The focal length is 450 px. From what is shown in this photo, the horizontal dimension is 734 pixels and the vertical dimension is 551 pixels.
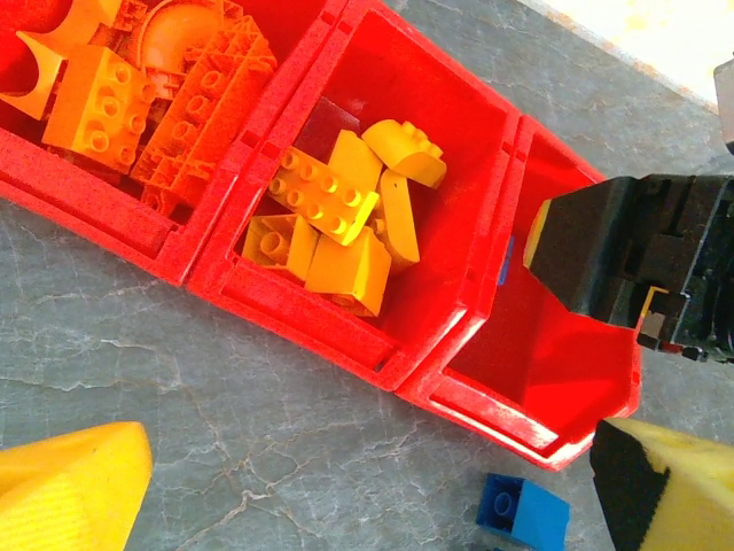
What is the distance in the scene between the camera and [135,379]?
21.8 centimetres

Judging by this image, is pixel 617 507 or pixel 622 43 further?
pixel 622 43

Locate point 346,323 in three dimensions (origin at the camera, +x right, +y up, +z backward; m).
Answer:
(-0.007, -0.023, -0.224)

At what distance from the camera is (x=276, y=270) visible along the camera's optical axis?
232 millimetres

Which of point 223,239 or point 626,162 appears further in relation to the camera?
point 626,162

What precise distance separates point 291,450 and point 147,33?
233 millimetres

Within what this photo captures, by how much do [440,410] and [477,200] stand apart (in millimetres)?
117

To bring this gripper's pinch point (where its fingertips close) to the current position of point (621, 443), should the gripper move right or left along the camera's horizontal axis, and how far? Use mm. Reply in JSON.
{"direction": "right", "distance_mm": 47}

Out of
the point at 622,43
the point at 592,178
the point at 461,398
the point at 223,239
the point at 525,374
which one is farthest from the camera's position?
the point at 622,43

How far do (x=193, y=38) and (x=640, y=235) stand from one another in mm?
246

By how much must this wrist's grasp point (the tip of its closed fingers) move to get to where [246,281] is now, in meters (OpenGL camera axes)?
(-0.055, 0.032, -0.117)

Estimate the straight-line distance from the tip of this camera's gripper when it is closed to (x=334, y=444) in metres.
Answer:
0.17

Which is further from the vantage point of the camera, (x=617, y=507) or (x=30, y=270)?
(x=30, y=270)

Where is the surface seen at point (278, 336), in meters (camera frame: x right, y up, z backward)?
(-0.047, -0.034, -0.254)

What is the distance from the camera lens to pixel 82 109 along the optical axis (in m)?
0.19

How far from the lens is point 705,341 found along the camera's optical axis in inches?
6.56

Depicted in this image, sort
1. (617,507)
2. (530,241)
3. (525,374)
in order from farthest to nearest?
(525,374), (530,241), (617,507)

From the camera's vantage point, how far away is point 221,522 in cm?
21.7

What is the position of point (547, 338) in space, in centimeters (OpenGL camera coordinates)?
(13.4, -4.4, -32.3)

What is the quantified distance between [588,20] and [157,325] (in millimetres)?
542

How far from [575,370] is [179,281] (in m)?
0.24

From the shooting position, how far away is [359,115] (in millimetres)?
311

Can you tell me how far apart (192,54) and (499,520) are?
1.044ft

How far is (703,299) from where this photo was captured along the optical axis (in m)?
0.16

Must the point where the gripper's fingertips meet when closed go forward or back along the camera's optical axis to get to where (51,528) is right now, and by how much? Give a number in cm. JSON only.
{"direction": "back", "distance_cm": 2.5}

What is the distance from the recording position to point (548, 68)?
0.44 m

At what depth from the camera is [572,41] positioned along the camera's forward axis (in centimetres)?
47.7
